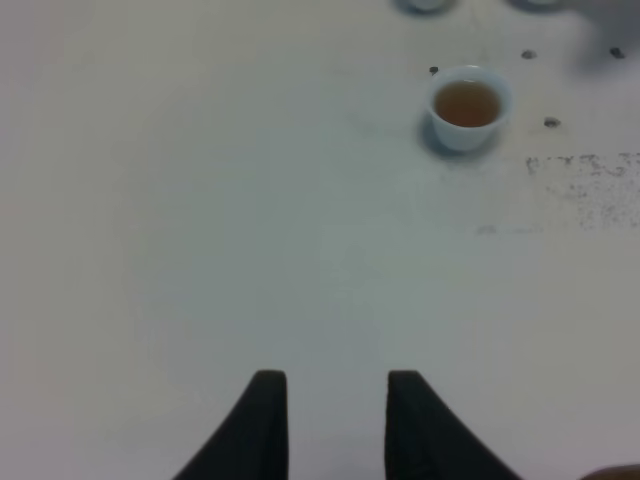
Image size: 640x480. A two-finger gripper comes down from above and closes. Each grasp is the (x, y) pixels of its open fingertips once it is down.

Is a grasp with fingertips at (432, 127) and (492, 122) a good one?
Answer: No

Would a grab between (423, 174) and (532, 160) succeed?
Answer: No

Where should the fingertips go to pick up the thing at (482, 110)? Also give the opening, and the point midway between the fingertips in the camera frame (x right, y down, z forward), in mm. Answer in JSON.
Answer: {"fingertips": [[408, 116], [521, 135]], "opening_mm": 78, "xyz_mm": [96, -82, 423]}

